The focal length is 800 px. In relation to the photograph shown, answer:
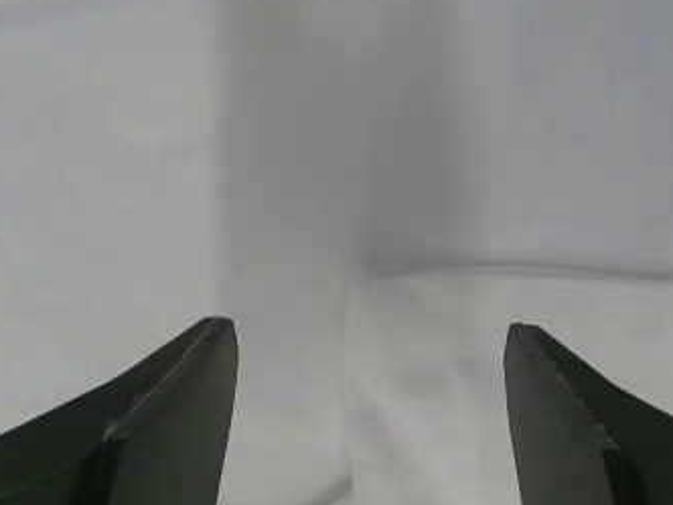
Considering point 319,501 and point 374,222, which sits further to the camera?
point 319,501

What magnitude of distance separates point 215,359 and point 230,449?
0.088 metres

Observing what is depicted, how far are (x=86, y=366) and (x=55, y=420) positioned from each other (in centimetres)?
12.4

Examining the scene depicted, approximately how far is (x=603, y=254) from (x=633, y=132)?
0.030 metres

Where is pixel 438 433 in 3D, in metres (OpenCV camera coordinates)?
(0.027, 0.048, 0.209)

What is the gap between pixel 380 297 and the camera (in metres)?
0.201

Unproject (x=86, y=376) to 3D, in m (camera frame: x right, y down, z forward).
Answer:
(-0.067, 0.033, 0.217)

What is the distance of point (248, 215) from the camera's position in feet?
0.656

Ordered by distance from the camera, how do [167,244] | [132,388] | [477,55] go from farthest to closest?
1. [167,244]
2. [477,55]
3. [132,388]

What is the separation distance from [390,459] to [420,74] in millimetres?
101

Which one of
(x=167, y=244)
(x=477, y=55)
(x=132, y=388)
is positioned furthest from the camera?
(x=167, y=244)

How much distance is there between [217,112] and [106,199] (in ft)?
0.122

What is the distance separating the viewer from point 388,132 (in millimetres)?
190

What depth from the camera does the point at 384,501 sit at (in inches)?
8.51

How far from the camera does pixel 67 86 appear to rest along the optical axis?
197 millimetres

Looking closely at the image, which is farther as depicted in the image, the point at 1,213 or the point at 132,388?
the point at 1,213

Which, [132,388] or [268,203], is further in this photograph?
[268,203]

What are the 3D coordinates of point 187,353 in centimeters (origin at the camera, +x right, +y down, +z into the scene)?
(-2.3, 1.6, 12.5)

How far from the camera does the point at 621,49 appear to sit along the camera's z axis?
178 millimetres

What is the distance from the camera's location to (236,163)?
197 mm

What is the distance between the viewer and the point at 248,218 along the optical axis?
0.200 metres

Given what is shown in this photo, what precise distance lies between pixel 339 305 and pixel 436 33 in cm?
7.1

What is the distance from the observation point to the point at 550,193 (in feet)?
0.619
